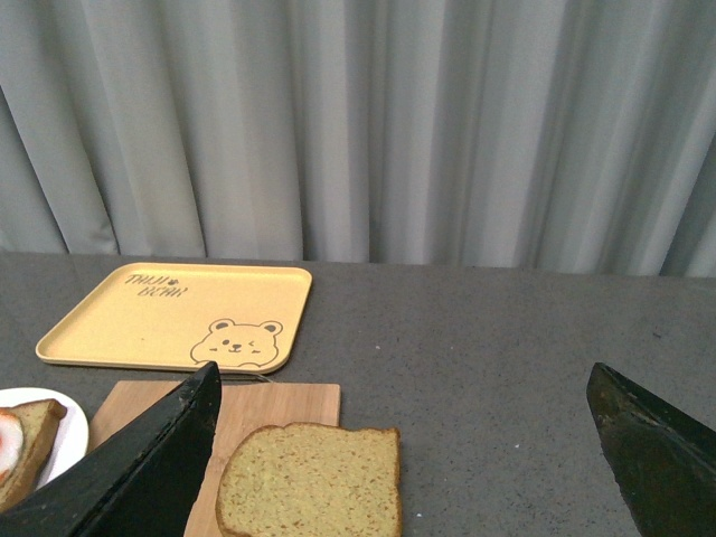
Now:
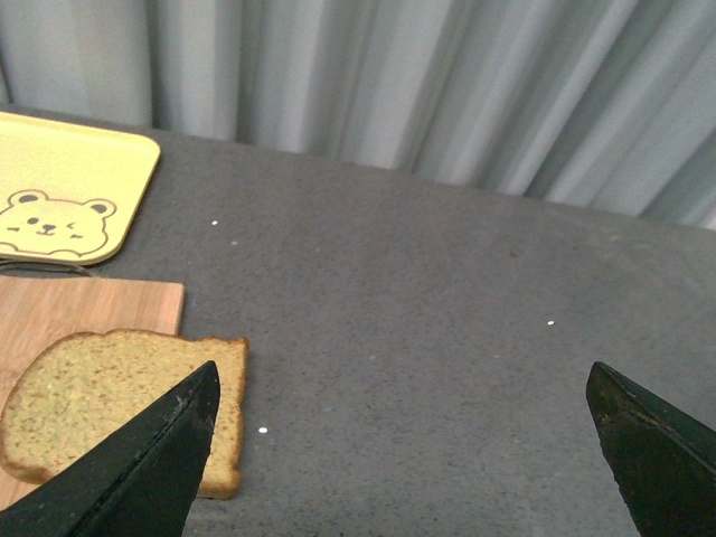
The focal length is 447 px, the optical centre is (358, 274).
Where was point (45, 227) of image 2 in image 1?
[234, 346]
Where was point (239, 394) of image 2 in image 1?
[396, 477]
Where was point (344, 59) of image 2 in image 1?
[455, 181]
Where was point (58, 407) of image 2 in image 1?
[256, 486]
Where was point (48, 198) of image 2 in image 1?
[235, 324]
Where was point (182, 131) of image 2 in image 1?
[327, 259]
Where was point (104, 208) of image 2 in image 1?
[274, 328]
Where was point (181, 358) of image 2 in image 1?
[345, 446]
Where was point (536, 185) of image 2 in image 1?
[671, 262]
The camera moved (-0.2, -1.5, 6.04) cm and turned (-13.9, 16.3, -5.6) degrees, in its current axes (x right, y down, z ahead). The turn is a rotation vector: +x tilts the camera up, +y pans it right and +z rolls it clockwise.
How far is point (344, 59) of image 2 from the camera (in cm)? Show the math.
Same point in image 1: (455, 181)
Lens distortion: small
Corrected for the turn = (455, 181) rotated by (13.9, -16.3, 5.6) degrees = (343, 67)
Disparity in y = 67 - 59 = 8 px, too small to triangulate
Estimated depth ≈ 58.2 cm
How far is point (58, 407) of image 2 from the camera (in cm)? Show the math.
Same point in image 1: (256, 486)
Lens distortion: small
Corrected for the turn = (256, 486) rotated by (13.9, -16.3, 5.6) degrees = (107, 363)
Disparity in x = 107 - 58 = 49 px
Pixels from centre = 107 - 358 = -251 px
Depth = (focal length * move right - pixels from centre * move ahead) / disparity = (447 * (-0.2) - (-251) * 6.04) / 49 = (-89.4 - (-1516.04)) / 49 = 1426.64 / 49 = 29.1 cm
